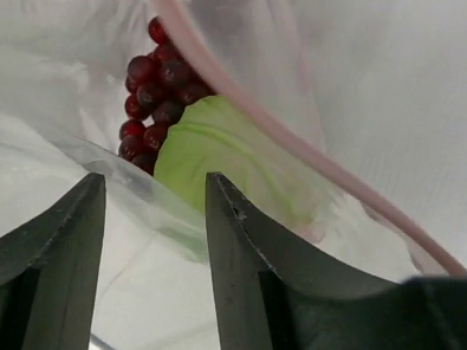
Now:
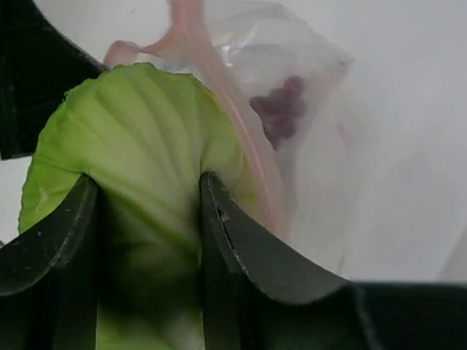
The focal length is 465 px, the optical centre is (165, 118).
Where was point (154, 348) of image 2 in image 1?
moved
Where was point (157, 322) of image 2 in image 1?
moved
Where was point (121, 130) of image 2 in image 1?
moved
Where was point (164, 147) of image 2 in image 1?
moved
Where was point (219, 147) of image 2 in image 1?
moved
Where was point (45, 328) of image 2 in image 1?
on the gripper
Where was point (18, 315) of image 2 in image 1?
on the gripper
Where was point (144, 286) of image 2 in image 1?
moved
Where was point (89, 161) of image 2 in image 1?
moved
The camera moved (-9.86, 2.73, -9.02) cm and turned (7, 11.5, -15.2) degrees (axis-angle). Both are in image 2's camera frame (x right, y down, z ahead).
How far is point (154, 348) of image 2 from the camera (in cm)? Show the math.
In image 1: it moved, so can't triangulate
Depth by eye ≈ 12.7 cm
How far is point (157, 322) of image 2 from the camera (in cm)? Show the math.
In image 1: it moved, so can't triangulate
Depth by eye ≈ 12.6 cm
